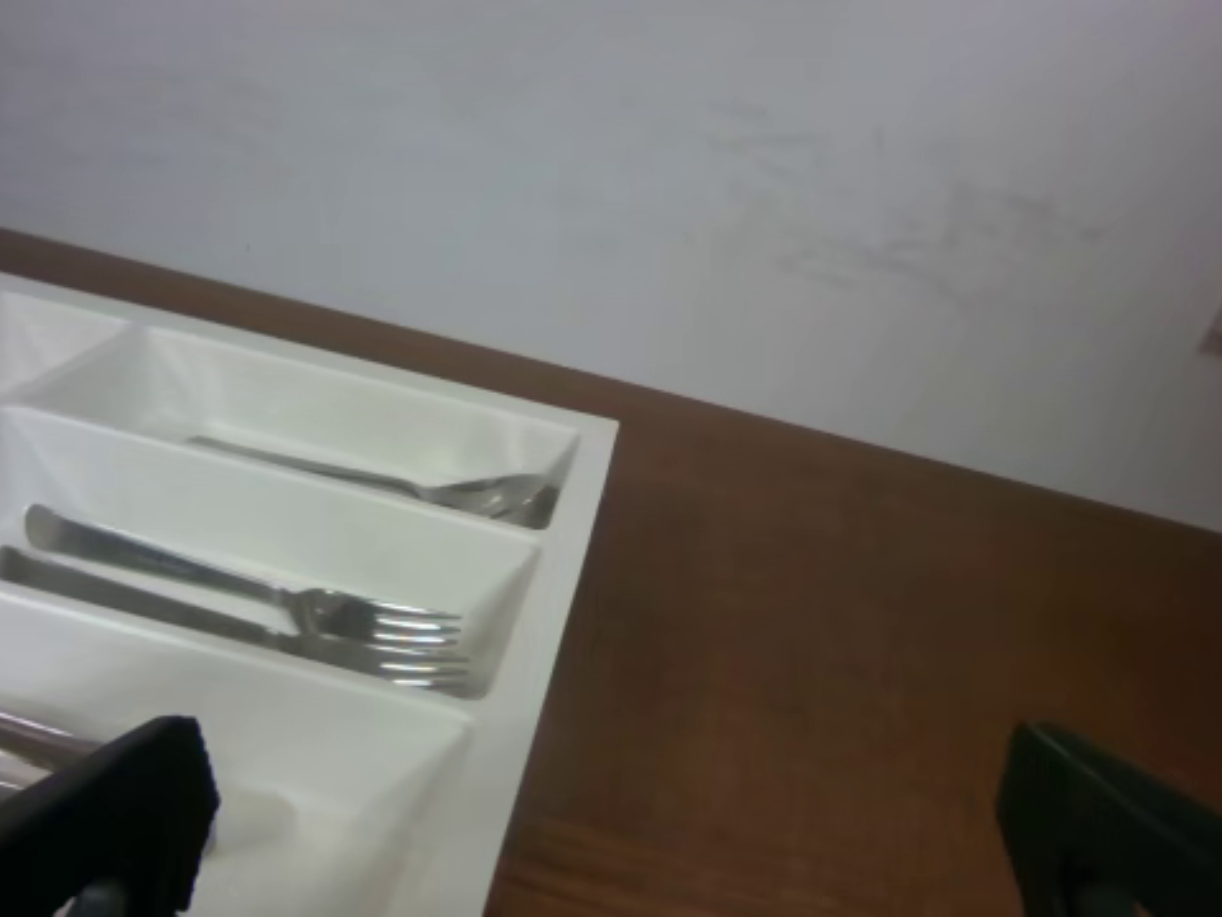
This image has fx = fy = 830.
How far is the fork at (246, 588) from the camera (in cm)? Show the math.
Real size ≈ 18.9 cm
Edges: (26, 530), (454, 644)
Size in the image = √((454 - 26)² + (644 - 530)²) = 443 px
Distance from the camera = focal length × real size / size in the image = 830 × 18.9 / 443 = 35.4 cm
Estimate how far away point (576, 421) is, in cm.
44.1
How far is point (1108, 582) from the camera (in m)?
0.507
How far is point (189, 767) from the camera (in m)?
0.091
